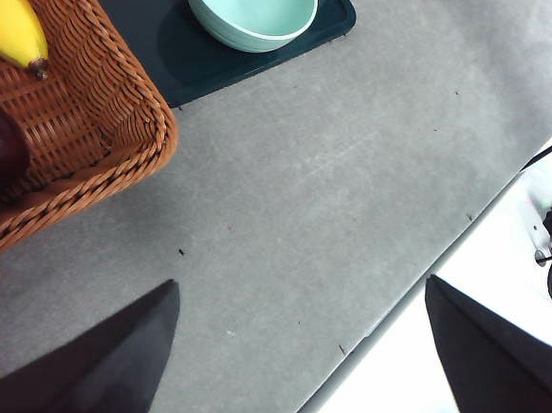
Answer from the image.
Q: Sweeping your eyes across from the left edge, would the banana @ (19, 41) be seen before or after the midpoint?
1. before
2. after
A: 1
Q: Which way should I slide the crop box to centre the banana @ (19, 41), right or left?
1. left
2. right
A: 1
